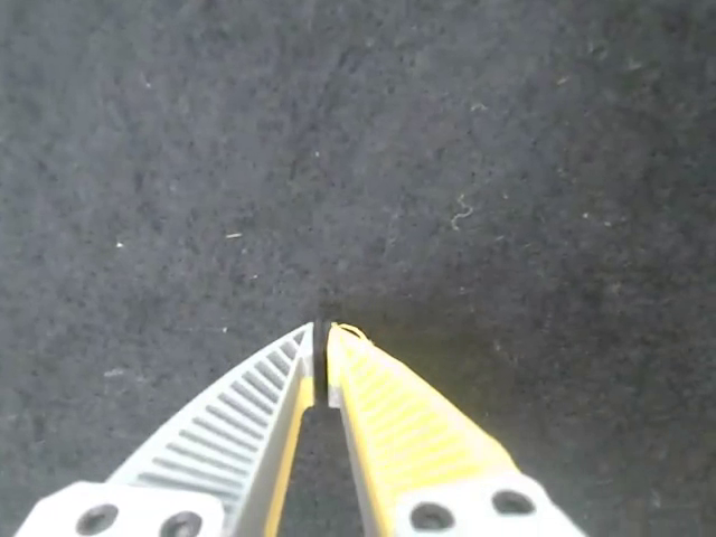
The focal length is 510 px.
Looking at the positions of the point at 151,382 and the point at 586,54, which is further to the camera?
the point at 151,382

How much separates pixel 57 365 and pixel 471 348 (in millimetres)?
105

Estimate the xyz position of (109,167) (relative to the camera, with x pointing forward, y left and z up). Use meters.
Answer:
(0.116, 0.054, 0.021)

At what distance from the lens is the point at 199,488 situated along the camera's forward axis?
0.252 ft

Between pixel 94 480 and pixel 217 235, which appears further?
pixel 94 480

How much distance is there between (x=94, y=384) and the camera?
0.132 m

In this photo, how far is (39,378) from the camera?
13.2 cm

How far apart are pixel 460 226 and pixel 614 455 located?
75 millimetres

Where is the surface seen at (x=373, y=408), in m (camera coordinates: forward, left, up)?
(0.096, -0.005, -0.028)

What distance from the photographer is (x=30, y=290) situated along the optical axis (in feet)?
0.409

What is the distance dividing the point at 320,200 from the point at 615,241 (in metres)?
0.068

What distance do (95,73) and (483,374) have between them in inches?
4.46

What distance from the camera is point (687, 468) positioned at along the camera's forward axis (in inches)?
5.28

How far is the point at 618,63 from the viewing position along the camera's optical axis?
0.349 feet

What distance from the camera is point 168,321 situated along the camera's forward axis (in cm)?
12.6

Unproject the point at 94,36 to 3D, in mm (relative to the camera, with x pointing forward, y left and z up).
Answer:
(108, 53, 48)

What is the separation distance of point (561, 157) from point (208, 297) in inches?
3.44

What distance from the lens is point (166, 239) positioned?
12.0 centimetres

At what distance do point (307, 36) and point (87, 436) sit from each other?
115 mm

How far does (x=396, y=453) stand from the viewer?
0.085m

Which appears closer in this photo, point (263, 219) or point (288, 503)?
point (263, 219)
